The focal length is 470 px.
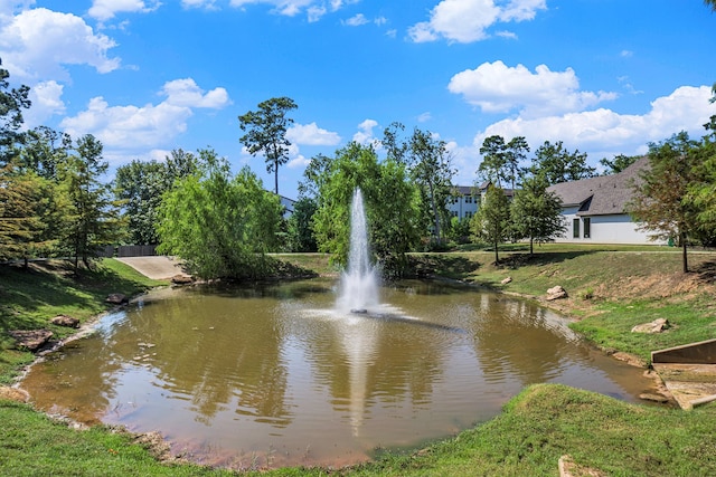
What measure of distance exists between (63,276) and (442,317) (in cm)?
2305

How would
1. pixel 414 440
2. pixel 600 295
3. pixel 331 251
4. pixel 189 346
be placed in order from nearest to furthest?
pixel 414 440, pixel 189 346, pixel 600 295, pixel 331 251

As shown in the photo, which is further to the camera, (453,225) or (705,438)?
(453,225)

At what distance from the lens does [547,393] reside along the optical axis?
1034 cm

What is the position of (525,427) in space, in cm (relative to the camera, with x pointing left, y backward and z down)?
(-313, -873, 354)

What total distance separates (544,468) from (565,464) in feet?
1.15

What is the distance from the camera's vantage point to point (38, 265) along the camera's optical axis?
29047mm

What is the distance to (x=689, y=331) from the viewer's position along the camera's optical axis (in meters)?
15.4

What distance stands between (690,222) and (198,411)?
2199cm

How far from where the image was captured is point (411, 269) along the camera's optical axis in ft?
141

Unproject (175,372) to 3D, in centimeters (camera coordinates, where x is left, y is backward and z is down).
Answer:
(548, -1400, 402)

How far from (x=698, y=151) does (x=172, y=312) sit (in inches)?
1006

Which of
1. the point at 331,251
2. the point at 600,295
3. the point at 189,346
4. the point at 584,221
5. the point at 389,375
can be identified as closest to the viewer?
the point at 389,375

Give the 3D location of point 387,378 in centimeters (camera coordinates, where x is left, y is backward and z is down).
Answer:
(-85, -1334, 399)

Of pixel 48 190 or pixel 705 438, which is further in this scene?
pixel 48 190

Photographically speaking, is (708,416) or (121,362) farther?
(121,362)

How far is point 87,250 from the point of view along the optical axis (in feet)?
100

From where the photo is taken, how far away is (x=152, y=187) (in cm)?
6044

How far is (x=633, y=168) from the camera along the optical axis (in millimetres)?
42531

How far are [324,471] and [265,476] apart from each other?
97cm

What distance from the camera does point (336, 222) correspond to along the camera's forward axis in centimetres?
3653

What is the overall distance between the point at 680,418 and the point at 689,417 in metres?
0.18

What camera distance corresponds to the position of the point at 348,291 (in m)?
31.4
